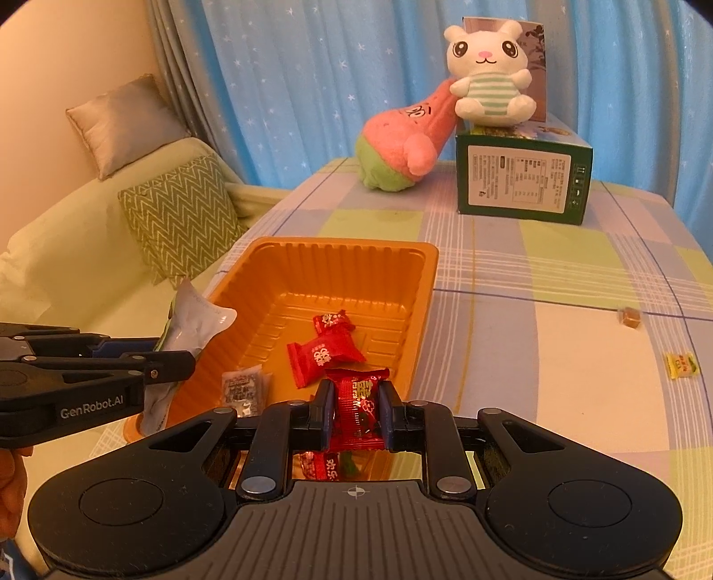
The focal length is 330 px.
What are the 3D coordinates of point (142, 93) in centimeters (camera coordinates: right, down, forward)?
(-91.9, -92.8, 99.6)

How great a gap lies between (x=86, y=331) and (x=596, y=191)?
1601 millimetres

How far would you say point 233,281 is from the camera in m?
0.340

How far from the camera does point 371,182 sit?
0.560m

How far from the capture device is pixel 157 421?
187 millimetres

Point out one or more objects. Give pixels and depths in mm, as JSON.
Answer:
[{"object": "plaid-clothed tabletop", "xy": [557, 268], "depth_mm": 363}]

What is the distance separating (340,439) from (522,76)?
50.1 cm

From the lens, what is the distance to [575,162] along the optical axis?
36.1 centimetres

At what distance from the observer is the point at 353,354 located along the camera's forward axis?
305 mm

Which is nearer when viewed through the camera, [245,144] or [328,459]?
[328,459]

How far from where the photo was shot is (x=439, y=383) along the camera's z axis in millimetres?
288

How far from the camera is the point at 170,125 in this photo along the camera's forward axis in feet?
3.619

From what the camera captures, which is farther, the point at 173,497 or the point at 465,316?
the point at 465,316

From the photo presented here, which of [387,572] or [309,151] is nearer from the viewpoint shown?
[387,572]

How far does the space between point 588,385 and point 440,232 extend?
11.24 inches

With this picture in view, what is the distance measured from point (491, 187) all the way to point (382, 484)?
1.553 feet

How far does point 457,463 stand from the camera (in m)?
0.065

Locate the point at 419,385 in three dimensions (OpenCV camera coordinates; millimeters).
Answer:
(57, 69, 290)
